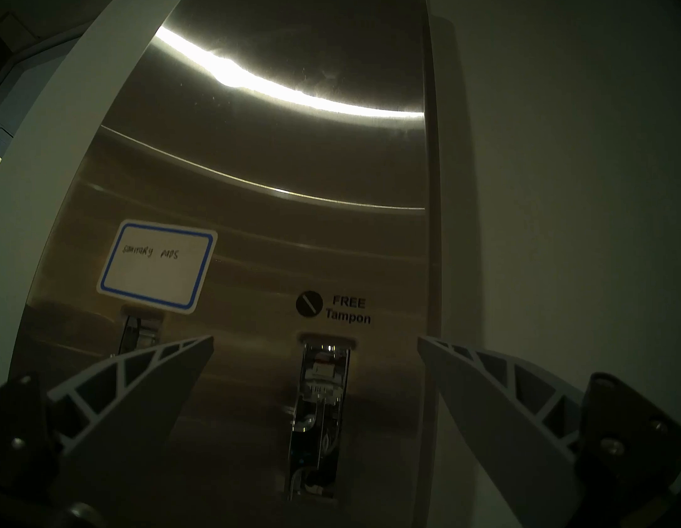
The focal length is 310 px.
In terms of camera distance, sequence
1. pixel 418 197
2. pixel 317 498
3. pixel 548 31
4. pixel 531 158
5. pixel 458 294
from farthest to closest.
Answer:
1. pixel 548 31
2. pixel 531 158
3. pixel 458 294
4. pixel 418 197
5. pixel 317 498

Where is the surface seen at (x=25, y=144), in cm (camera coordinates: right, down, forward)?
(-36.8, -14.0, 26.4)

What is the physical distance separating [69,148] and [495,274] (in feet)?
1.392

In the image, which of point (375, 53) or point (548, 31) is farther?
point (548, 31)

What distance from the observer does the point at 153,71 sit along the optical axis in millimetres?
262

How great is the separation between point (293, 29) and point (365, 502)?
0.383m

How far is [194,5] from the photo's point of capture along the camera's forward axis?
30.7cm

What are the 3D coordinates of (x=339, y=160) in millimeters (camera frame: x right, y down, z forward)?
(0, -74, 214)

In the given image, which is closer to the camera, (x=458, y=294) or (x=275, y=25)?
(x=458, y=294)

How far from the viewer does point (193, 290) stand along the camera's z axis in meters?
0.186

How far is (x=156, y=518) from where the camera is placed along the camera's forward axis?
0.469 feet

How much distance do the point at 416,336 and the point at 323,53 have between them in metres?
0.252

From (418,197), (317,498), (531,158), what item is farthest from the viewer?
(531,158)

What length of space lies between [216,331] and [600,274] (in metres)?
0.302

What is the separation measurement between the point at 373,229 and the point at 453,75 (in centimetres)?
24.3

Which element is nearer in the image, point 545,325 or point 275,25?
point 545,325

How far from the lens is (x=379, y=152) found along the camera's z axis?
0.705ft

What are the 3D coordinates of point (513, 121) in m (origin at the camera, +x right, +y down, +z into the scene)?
(0.177, -0.143, 0.291)

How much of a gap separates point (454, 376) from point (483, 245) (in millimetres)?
184

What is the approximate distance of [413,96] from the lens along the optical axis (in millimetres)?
232

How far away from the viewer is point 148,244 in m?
0.197

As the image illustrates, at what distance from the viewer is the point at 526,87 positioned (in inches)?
12.05

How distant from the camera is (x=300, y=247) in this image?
19.2 cm
